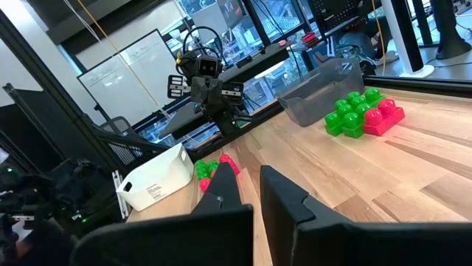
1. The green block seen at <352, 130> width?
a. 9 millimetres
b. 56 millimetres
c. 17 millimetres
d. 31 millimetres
d
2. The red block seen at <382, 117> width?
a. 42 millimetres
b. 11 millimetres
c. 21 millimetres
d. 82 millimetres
a
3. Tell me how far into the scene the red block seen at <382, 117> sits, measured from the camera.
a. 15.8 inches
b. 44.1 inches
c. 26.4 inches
a
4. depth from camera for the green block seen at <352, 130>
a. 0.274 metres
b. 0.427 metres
b
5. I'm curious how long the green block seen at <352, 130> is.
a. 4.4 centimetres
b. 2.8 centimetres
a
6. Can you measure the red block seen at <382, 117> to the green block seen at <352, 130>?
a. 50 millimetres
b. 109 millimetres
a
